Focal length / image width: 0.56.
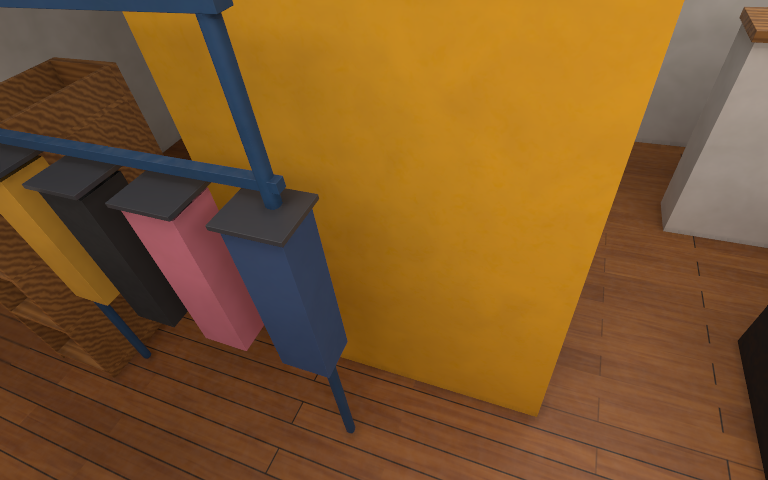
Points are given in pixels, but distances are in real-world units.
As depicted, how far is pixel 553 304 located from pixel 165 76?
5.757ft

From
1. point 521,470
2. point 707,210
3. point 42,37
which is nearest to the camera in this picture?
point 521,470

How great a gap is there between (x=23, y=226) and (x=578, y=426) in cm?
281.9

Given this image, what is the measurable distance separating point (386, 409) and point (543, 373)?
922 millimetres

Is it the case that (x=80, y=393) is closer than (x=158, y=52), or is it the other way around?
(x=158, y=52)

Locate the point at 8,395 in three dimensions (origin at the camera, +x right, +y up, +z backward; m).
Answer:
(-2.412, -0.999, -2.802)

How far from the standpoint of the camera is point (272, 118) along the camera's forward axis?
1.61 metres

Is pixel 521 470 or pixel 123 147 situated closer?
pixel 521 470

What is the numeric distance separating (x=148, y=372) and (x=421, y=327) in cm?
187.4

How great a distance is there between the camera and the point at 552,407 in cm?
243.4

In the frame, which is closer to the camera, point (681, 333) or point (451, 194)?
point (451, 194)

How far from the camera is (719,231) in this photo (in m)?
3.15

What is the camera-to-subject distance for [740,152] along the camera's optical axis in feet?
9.00

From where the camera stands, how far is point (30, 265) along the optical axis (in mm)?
2211

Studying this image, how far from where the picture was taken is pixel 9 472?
2446mm

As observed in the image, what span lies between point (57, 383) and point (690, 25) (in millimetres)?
5253

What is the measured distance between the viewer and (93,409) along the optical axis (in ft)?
8.78

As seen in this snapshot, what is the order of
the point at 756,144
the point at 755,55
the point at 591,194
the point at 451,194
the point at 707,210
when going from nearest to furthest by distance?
1. the point at 591,194
2. the point at 451,194
3. the point at 755,55
4. the point at 756,144
5. the point at 707,210

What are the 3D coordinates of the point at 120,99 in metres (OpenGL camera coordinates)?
(-1.506, 0.803, -2.492)

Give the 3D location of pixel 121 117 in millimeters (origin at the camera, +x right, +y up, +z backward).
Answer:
(-1516, 708, -2519)

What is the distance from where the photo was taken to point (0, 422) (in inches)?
105.16

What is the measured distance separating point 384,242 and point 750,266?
277.4 cm

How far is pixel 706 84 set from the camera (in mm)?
3645
